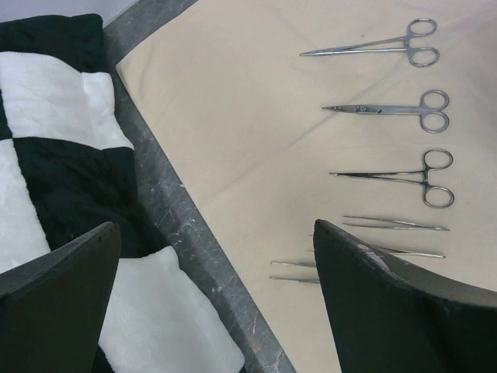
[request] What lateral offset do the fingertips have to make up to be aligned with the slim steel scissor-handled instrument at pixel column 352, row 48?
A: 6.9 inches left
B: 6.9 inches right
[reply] B
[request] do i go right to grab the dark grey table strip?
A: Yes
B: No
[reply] B
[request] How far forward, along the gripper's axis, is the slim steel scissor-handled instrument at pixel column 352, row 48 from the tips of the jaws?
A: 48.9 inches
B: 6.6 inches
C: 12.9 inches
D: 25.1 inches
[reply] C
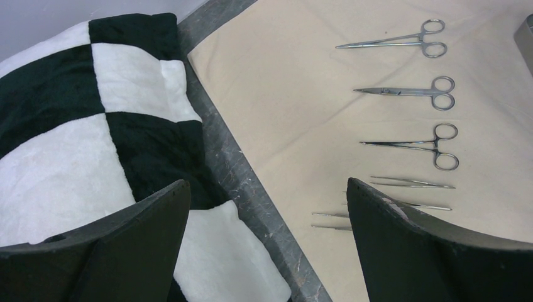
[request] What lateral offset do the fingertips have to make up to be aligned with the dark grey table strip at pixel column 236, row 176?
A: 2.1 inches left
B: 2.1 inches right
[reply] A
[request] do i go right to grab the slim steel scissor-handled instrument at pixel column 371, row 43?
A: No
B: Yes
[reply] B
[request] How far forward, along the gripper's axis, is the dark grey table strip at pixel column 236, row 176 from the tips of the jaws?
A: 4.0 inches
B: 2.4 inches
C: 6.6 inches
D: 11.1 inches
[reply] C
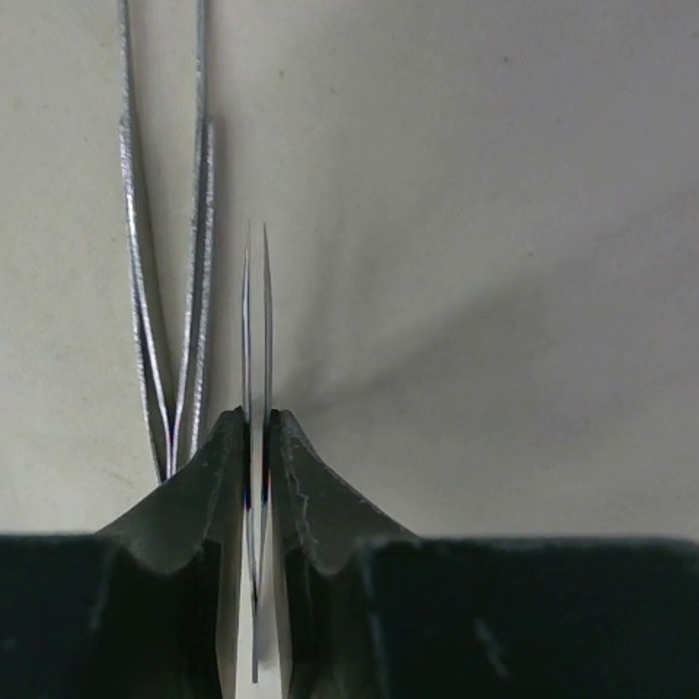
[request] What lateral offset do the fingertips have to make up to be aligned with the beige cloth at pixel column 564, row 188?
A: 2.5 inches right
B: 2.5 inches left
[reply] A
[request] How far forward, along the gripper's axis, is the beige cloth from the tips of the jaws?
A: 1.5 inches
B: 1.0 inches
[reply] B
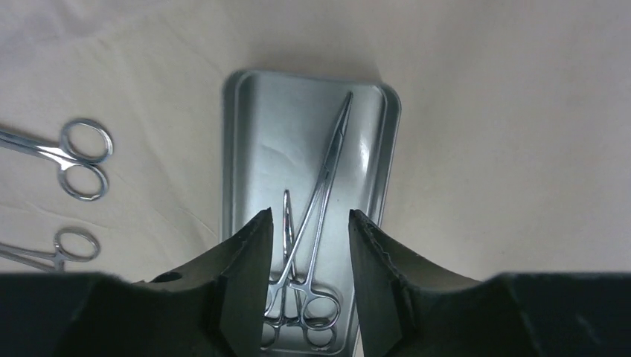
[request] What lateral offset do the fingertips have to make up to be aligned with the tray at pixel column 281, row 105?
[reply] 0.7 inches left
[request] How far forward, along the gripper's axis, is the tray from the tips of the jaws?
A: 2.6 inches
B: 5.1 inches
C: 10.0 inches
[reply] A
